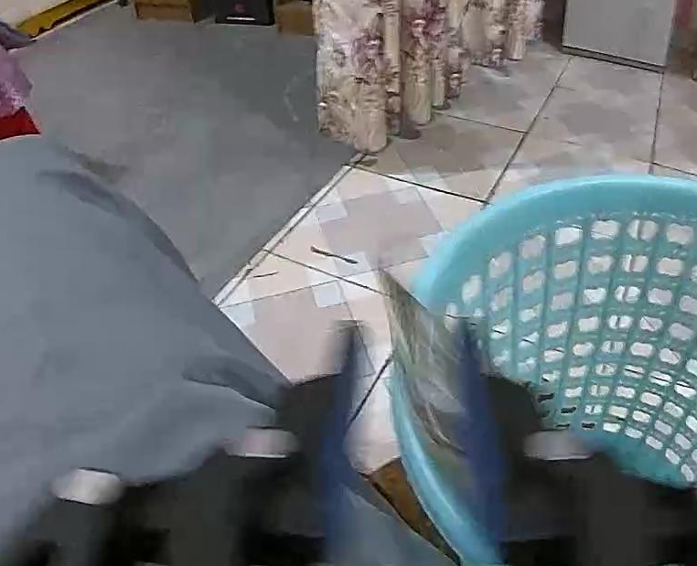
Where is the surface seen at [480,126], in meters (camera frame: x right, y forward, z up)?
(0.313, 1.283, 0.370)

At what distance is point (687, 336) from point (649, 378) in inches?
1.89

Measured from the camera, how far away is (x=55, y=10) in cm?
227.5

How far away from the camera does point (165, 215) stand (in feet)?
3.716

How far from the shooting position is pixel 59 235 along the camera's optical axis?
0.951 feet

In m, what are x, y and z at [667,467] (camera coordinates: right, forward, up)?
(0.237, 0.369, -0.151)

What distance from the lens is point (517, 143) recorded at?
122.0 cm

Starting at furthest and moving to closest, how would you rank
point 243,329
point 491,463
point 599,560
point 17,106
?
1. point 17,106
2. point 243,329
3. point 491,463
4. point 599,560

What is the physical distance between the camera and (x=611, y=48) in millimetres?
1507

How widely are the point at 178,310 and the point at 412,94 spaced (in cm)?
101.1

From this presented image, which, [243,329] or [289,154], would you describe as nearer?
[243,329]

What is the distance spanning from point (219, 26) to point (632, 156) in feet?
5.153

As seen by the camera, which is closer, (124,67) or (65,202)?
(65,202)

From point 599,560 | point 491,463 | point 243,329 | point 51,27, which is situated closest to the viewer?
point 599,560

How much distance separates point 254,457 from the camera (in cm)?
8.5

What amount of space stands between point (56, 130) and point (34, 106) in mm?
287

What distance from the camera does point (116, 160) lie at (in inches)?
51.39

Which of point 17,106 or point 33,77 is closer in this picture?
point 17,106

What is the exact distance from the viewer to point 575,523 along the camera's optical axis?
69mm

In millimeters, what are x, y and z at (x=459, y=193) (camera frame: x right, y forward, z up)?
(221, 1102, 177)

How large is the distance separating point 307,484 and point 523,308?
25.6cm

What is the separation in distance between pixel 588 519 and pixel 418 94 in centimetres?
118.3

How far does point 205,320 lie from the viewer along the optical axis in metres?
0.283
